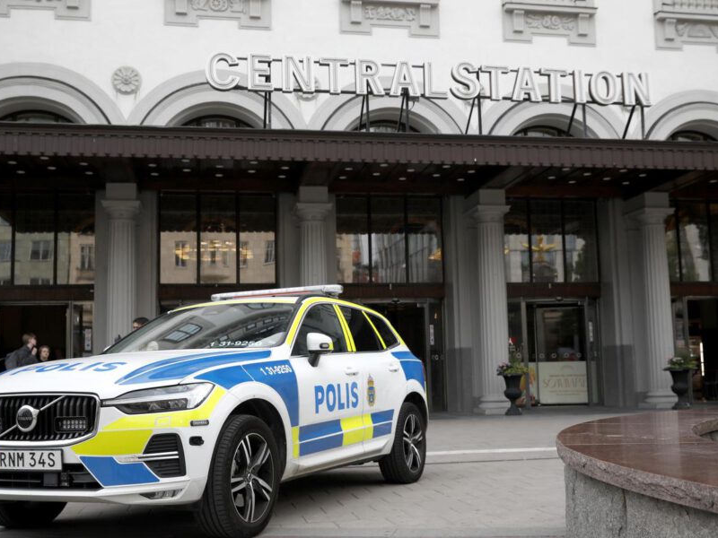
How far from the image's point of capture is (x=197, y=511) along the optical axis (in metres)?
5.48

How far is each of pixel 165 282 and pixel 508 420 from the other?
782cm

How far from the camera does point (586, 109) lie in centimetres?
1930

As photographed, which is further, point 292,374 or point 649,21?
point 649,21

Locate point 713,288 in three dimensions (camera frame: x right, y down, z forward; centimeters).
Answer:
(865, 47, 2056)

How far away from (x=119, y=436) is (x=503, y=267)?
1419 cm

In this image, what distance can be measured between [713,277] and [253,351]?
56.6 feet

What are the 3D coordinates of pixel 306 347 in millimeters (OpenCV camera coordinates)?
(-442, 661, 7055)

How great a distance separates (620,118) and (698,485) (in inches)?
670

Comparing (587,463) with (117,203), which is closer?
(587,463)

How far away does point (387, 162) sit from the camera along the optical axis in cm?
1574

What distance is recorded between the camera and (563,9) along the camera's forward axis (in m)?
19.6

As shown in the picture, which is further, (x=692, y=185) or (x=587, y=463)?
(x=692, y=185)

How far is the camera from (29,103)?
686 inches

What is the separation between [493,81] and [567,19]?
4.08 metres

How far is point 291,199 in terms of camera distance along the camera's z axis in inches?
735

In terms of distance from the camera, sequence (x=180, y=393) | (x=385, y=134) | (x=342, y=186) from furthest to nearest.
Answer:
(x=342, y=186)
(x=385, y=134)
(x=180, y=393)

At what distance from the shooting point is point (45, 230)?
17865mm

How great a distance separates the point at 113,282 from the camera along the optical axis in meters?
16.9

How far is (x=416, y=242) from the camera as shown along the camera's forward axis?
19387 millimetres

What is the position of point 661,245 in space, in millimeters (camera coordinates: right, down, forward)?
(6934, -545, 19263)

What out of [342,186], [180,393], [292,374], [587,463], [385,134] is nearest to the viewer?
[587,463]

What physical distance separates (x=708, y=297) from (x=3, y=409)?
18.6m
